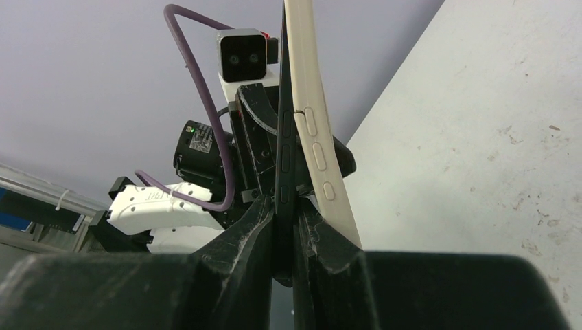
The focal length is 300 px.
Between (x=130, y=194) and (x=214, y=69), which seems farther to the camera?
(x=214, y=69)

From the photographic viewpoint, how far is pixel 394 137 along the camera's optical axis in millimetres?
587

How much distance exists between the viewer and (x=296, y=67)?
121 millimetres

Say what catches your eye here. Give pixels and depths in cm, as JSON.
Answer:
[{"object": "phone", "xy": [283, 155], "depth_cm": 12.5}]

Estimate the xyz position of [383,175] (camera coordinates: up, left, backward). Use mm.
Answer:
(-21, -180, -565)

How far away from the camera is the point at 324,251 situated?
79 millimetres

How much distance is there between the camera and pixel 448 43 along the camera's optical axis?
0.562 metres

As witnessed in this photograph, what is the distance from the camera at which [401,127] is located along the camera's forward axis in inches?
22.81

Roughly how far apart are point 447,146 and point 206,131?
362mm

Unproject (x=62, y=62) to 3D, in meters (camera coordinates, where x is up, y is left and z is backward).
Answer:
(0.207, 0.462, -0.600)

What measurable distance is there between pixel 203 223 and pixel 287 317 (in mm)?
356

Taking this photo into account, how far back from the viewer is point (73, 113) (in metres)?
0.646

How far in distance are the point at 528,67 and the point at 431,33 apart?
27.8cm

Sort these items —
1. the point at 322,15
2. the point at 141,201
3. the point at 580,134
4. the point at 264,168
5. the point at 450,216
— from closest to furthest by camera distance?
the point at 264,168 → the point at 580,134 → the point at 450,216 → the point at 141,201 → the point at 322,15

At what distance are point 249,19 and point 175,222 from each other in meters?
0.452

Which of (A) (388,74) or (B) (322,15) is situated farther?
(A) (388,74)

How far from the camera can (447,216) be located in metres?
0.405

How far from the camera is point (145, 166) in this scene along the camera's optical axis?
0.728 meters
